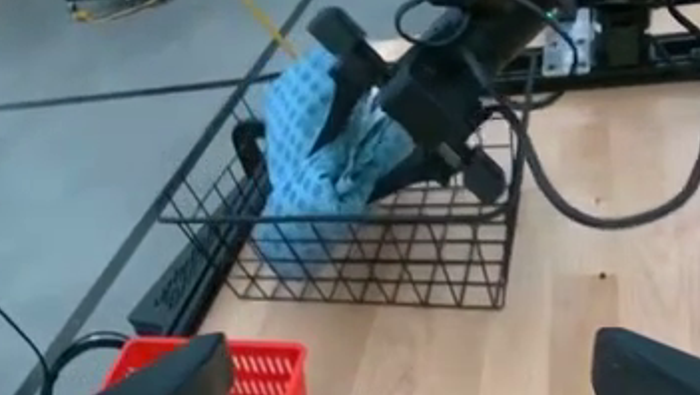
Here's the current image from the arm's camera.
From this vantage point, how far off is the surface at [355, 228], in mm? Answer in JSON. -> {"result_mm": 611}
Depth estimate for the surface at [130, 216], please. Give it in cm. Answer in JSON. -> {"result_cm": 223.5}
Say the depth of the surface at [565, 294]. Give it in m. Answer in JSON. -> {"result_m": 0.494}
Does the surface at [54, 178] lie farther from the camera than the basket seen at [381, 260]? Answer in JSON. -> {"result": true}
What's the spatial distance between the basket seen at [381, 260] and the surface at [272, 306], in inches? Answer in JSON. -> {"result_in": 4.1}
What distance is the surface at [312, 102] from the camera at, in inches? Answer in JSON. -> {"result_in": 19.4}
